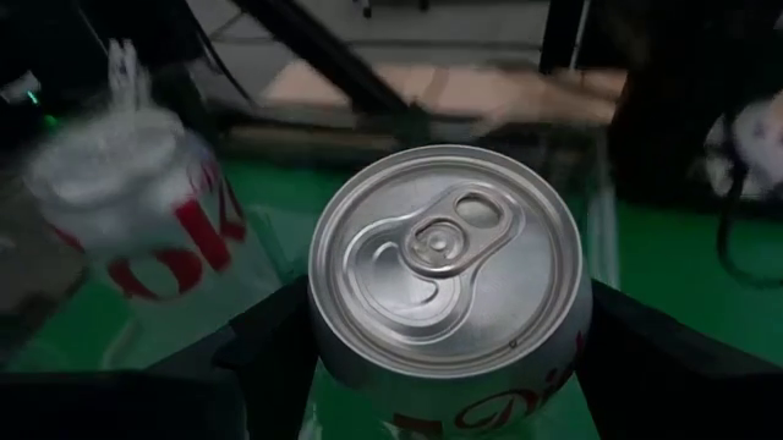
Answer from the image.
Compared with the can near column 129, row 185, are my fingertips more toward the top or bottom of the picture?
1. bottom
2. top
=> 1. bottom
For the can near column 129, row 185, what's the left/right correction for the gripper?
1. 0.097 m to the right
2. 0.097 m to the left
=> 2. 0.097 m to the left
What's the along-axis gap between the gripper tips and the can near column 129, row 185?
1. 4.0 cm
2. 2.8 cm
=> 2. 2.8 cm
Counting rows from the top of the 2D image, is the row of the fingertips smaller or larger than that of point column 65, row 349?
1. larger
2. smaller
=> 2. smaller
